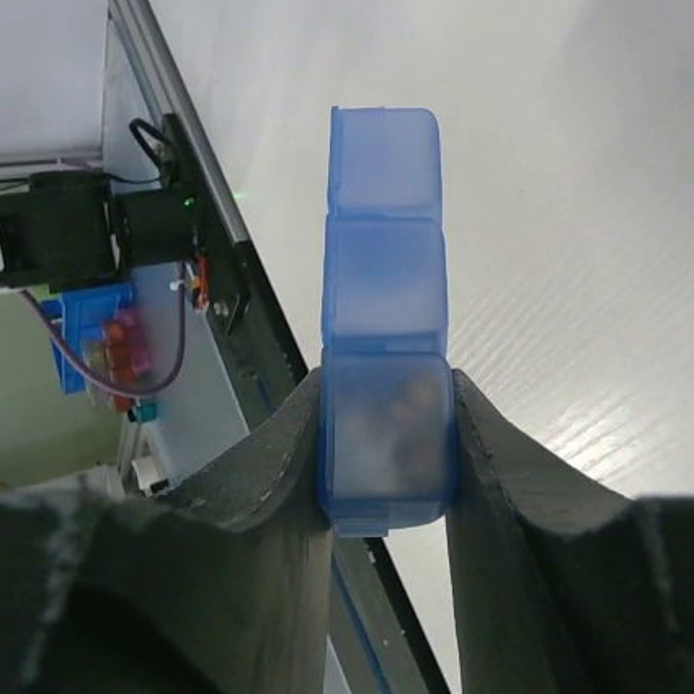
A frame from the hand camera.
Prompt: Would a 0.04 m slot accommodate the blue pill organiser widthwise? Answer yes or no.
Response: yes

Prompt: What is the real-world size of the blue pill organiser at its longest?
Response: roughly 0.082 m

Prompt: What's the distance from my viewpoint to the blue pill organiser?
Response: roughly 0.107 m

